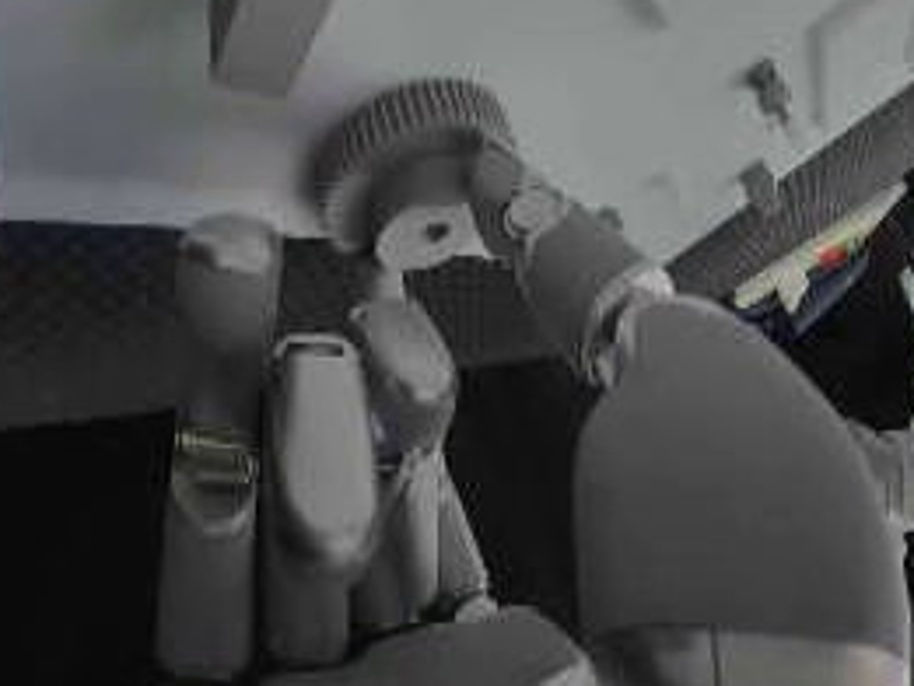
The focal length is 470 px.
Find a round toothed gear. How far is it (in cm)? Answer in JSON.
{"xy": [407, 134], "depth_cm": 10.8}
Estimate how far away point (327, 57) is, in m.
0.09
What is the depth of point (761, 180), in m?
0.25
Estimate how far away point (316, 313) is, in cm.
19.2
